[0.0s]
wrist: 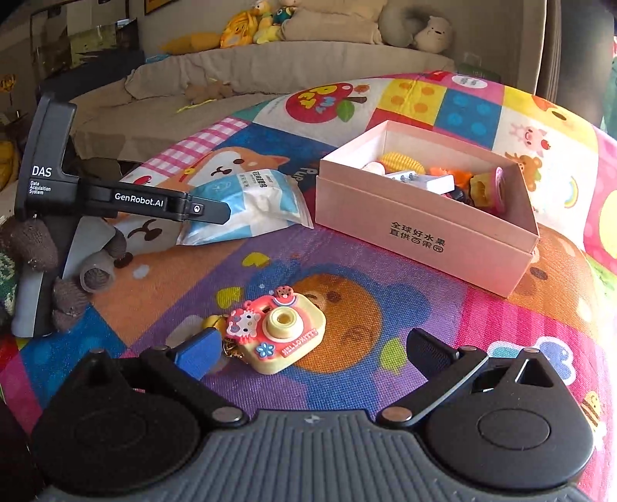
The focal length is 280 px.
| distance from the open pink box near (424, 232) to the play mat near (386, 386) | 126 mm. |
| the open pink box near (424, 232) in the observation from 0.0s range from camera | 221 mm. |
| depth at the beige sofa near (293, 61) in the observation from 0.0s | 1050 mm. |
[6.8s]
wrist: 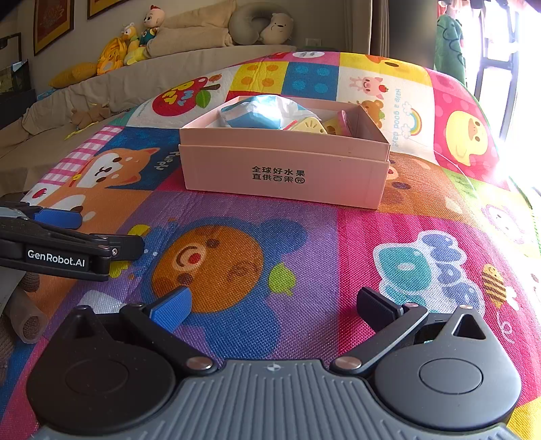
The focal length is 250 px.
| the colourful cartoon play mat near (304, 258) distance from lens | 182 mm. |
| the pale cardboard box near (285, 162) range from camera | 217 mm. |
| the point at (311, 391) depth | 47 mm. |
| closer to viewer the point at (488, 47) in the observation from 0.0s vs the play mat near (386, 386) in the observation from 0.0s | The play mat near (386, 386) in the observation from 0.0s. |
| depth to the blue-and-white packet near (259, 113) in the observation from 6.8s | 263 mm. |
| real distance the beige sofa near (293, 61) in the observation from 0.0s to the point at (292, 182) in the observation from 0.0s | 1097 mm. |
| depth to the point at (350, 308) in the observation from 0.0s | 208 mm. |
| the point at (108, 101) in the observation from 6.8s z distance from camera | 1089 mm. |
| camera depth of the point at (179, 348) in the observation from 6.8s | 62 mm. |
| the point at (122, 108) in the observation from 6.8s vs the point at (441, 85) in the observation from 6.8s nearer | The point at (441, 85) in the observation from 6.8s. |
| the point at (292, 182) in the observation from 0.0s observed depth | 297 mm. |
